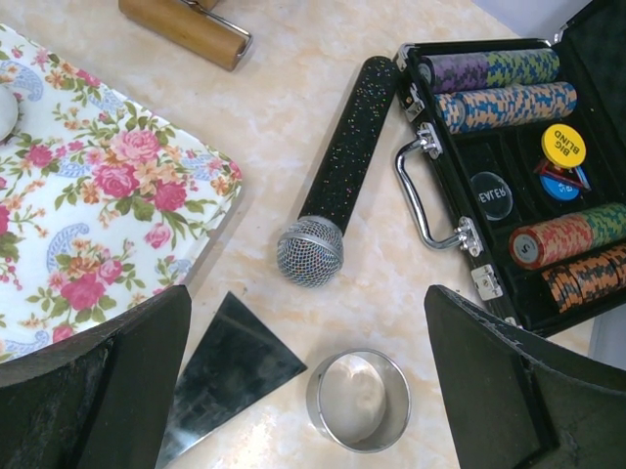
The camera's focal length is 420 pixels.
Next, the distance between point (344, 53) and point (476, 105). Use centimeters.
around 14.2 centimeters
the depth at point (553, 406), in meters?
around 0.070 meters
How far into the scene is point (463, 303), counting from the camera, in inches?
around 4.8 inches
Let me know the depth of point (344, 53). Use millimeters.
around 432 millimeters
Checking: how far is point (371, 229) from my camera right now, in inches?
around 14.8 inches
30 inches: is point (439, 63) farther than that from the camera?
no
